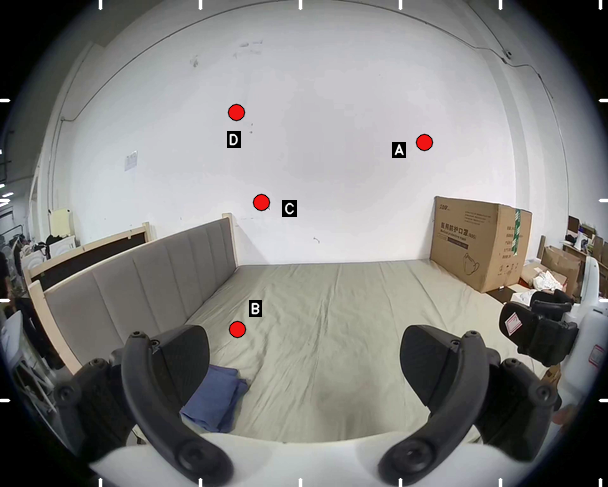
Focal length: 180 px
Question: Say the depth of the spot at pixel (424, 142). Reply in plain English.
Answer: I'd say 39.1 in.

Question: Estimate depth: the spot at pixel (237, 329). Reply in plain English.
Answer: Depth: 23.4 in.

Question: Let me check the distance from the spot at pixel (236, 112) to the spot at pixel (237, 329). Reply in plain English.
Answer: approx 52.7 in

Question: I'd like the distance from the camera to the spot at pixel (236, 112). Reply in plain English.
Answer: About 39.4 in from the camera.

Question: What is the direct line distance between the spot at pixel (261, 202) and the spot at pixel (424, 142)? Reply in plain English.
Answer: Looks like 50.1 in.

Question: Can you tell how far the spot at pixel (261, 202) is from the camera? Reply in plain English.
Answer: Approximately 46.0 in.

